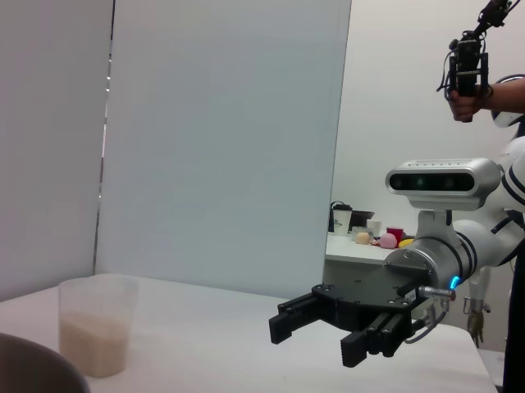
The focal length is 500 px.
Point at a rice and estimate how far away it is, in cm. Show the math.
Position in the image: (94, 344)
Endpoints: (59, 343), (126, 347)
Apparent size = sqrt((126 - 59)**2 + (347 - 343)**2) = 67 px
Real size ~ 6.0 cm
Depth = focal length * real size / apparent size = 500 * 6.0 / 67 = 44.8 cm
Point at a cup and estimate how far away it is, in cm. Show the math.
Position in the image: (98, 322)
Endpoints: (58, 325), (131, 325)
Apparent size = 131 - 58 = 73 px
Real size ~ 6.5 cm
Depth = focal length * real size / apparent size = 500 * 6.5 / 73 = 44.5 cm
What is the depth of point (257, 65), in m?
0.797
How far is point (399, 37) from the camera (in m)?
2.131
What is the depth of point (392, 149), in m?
2.145
